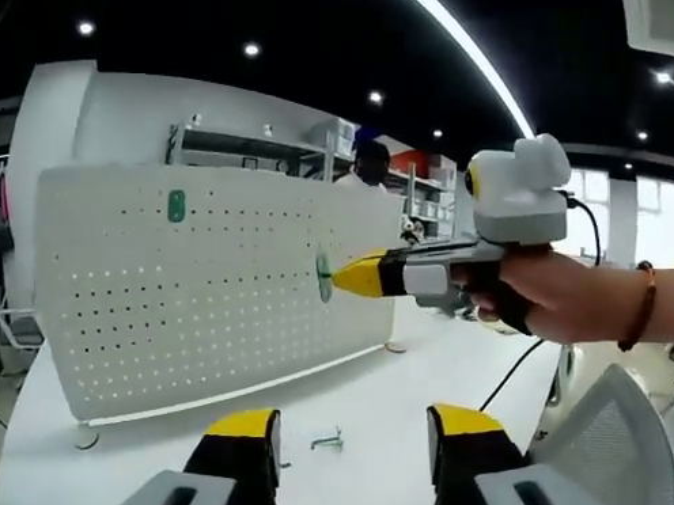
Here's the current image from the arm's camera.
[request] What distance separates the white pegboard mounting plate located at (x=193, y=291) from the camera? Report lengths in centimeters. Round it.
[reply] It's 38 cm away.
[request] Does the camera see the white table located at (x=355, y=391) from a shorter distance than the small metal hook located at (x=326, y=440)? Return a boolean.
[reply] false
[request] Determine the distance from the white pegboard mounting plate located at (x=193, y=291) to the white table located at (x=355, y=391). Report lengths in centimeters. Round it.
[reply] Roughly 33 cm in a straight line.
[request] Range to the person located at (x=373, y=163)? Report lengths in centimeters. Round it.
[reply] Looks like 184 cm.
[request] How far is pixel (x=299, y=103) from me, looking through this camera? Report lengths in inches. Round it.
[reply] I'd say 129 in.
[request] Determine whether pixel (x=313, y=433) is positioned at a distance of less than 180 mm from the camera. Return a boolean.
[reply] false
